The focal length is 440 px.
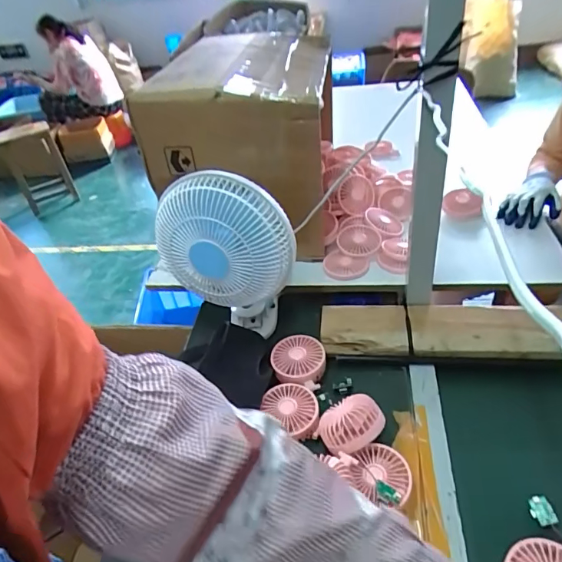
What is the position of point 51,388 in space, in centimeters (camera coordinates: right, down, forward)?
(-11.1, 5.2, 21.2)

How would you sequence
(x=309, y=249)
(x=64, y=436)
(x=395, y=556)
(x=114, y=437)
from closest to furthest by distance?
(x=64, y=436), (x=114, y=437), (x=395, y=556), (x=309, y=249)

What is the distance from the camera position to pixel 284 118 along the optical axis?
719 mm

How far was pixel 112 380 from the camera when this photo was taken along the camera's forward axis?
25.0 cm

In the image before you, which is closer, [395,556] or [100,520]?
[100,520]

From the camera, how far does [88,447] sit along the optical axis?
23.0 cm

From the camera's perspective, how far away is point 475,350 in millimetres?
712

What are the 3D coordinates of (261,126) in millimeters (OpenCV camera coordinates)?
(-34, -269, 764)

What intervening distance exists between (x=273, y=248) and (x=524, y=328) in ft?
1.416

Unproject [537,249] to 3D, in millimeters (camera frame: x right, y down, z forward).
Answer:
(550, -67, 945)

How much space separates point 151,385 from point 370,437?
39.0cm

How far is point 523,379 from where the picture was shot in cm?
68.4

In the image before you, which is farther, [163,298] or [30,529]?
[163,298]

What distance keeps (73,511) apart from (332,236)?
29.61 inches

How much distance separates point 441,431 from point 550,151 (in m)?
0.922

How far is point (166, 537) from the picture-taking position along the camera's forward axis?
0.267m

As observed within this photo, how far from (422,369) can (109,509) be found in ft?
1.879

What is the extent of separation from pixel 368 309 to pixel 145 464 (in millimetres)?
593

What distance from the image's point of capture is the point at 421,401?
66.3cm

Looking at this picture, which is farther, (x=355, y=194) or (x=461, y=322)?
(x=355, y=194)

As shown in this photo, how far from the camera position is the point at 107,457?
9.30 inches

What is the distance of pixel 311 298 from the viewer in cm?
87.7

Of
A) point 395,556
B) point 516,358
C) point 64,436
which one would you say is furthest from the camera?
point 516,358
